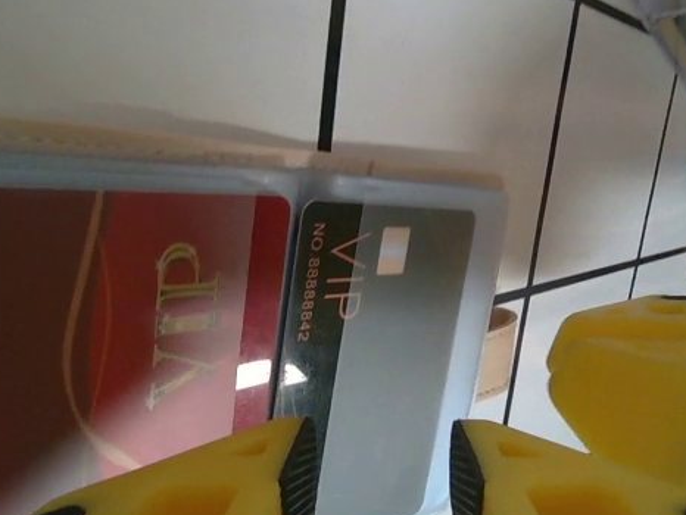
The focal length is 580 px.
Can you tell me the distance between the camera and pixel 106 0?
9.1 cm

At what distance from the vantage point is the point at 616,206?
23.8 centimetres

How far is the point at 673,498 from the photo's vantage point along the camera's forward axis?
2.52 inches

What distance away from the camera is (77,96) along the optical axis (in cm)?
9.2

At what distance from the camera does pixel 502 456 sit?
76 millimetres

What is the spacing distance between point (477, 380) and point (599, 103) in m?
0.11

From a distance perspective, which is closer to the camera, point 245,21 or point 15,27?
point 15,27

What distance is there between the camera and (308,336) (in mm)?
123

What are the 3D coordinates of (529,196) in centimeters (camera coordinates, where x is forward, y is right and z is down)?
(18.8, 6.2, -2.0)

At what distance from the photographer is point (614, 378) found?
113mm

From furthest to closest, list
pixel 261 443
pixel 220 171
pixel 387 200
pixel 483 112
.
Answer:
pixel 483 112 > pixel 387 200 > pixel 220 171 > pixel 261 443

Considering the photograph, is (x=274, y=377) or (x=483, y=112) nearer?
(x=274, y=377)

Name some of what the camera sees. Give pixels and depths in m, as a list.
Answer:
- red VIP credit card (99, 318): 0.094 m

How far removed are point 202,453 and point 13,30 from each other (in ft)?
0.21

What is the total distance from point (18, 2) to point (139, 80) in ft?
0.07

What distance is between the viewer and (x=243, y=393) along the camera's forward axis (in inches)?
4.57

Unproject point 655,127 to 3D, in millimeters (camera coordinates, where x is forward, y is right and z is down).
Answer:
(246, 138, -57)

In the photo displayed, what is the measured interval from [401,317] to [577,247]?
113 mm
